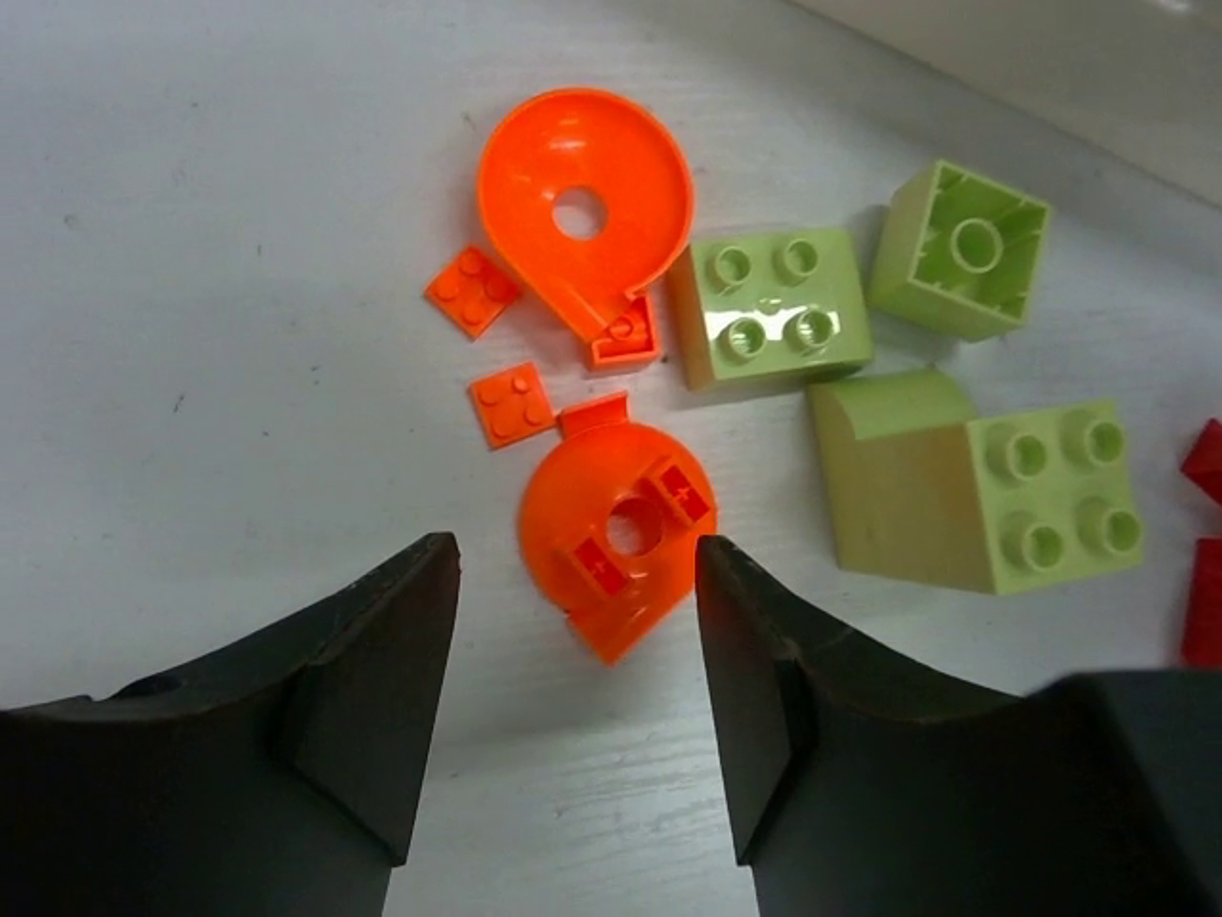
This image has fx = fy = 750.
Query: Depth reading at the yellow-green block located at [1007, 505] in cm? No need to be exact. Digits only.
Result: 13
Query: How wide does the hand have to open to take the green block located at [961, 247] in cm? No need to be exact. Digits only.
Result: 4
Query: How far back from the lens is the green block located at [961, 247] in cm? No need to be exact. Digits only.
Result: 18
